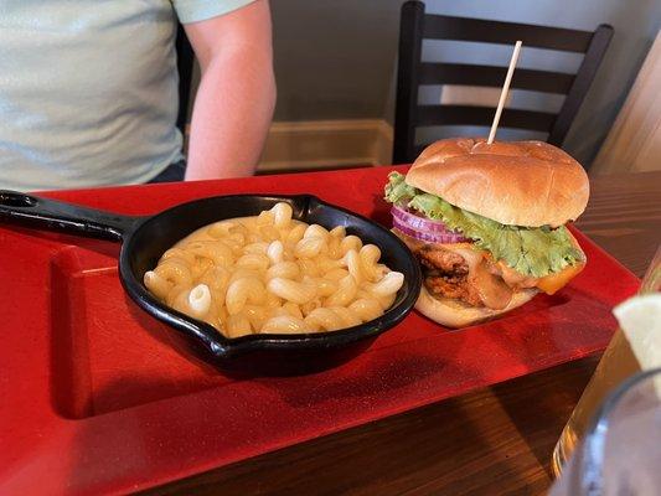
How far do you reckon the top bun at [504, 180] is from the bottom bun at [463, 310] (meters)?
0.081
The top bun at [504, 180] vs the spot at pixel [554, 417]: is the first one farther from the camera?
Yep.
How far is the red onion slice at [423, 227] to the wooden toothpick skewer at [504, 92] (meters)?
0.094
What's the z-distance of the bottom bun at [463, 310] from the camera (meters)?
0.498
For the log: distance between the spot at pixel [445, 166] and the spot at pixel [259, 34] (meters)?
0.182
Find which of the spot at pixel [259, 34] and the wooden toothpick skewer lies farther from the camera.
spot at pixel [259, 34]
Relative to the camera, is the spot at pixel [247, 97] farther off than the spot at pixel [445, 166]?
Yep.
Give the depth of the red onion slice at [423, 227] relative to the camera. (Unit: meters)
0.520
